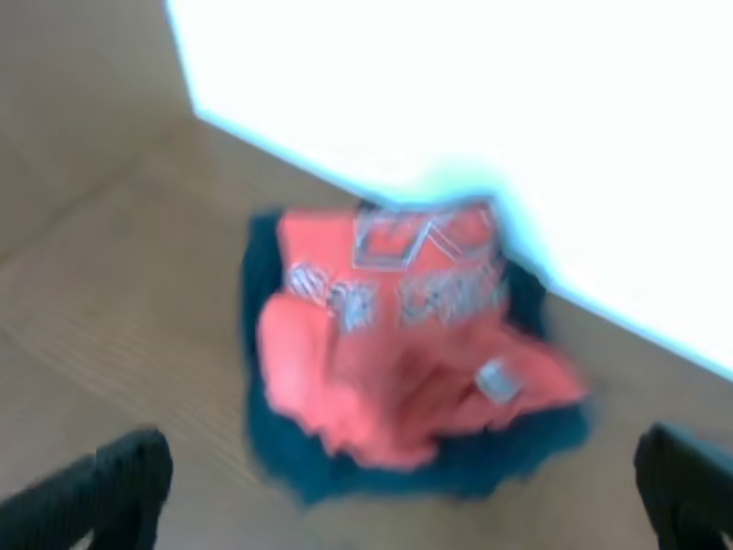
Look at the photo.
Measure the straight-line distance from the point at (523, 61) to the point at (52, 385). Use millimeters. Roughly 521 millimeters in a straight line.
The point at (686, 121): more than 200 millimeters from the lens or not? yes
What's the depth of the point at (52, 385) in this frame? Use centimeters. It's 49.2 centimeters away.
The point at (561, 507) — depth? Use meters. About 0.454 meters from the camera.
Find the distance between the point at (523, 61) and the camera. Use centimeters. Around 40.6 centimeters.
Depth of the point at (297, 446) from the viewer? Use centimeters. The camera is 36.1 centimeters from the point at (297, 446).
